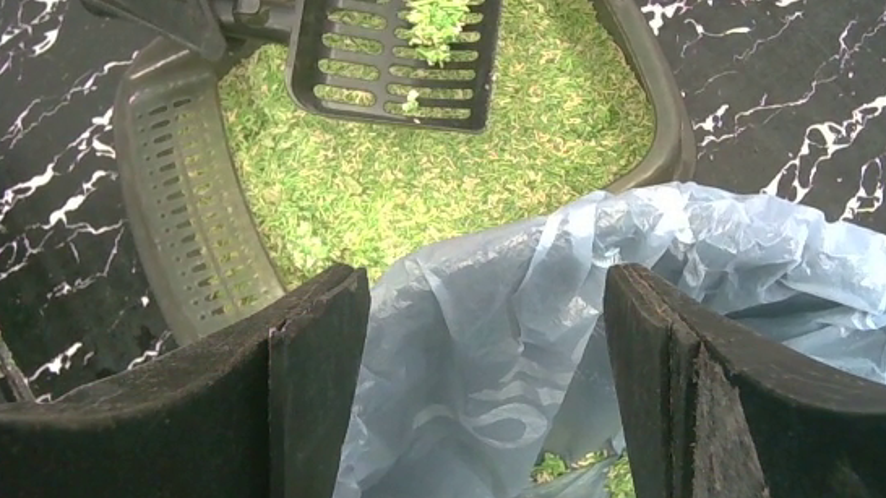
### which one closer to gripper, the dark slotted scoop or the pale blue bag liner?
Closest is the pale blue bag liner.

